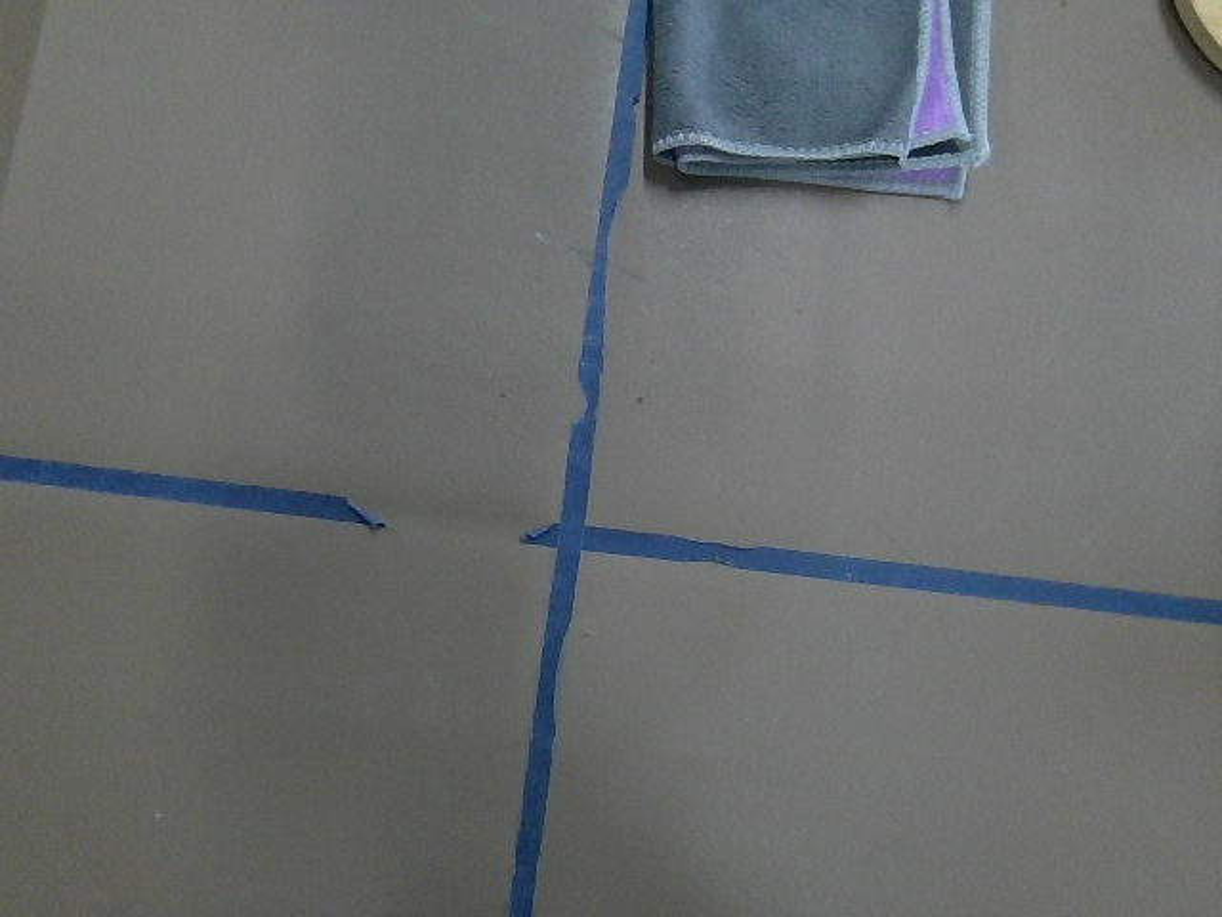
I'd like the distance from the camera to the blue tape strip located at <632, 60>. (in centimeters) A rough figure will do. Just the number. 36
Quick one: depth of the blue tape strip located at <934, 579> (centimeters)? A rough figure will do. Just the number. 35
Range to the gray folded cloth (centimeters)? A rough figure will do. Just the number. 34
